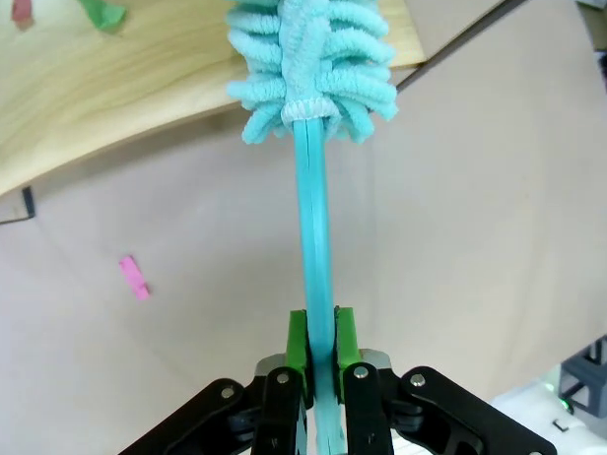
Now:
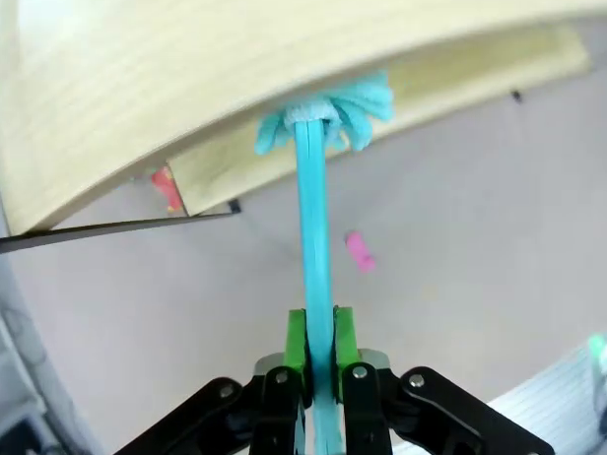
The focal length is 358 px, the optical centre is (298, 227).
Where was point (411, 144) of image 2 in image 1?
[205, 162]
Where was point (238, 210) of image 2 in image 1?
[33, 213]
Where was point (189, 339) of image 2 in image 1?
[0, 331]
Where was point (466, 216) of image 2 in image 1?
[264, 257]
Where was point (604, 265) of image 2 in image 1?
[474, 339]
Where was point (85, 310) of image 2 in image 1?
out of view
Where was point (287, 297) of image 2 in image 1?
[70, 311]
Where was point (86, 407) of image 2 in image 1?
out of view
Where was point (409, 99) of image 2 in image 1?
[86, 128]
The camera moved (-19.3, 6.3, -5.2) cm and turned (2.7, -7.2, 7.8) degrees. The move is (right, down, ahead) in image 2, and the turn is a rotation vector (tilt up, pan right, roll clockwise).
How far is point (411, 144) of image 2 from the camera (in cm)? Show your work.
Same point in image 1: (205, 162)
Lens distortion: too large to triangulate
Depth ≈ 41.1 cm
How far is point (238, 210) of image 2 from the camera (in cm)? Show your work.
Same point in image 1: (33, 213)
Lens distortion: too large to triangulate
Depth ≈ 42.5 cm
